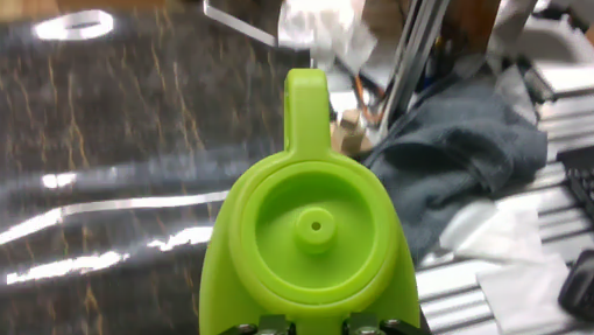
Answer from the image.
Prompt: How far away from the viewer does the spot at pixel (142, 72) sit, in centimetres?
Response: Roughly 80.9 centimetres

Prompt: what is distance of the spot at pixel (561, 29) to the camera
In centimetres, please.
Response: Roughly 97.3 centimetres

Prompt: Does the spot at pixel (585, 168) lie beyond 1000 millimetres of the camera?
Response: No

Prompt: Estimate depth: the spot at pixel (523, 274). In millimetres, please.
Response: Roughly 671 millimetres

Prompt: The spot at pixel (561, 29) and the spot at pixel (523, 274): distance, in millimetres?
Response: Roughly 540 millimetres

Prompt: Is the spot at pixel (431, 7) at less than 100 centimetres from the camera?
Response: Yes

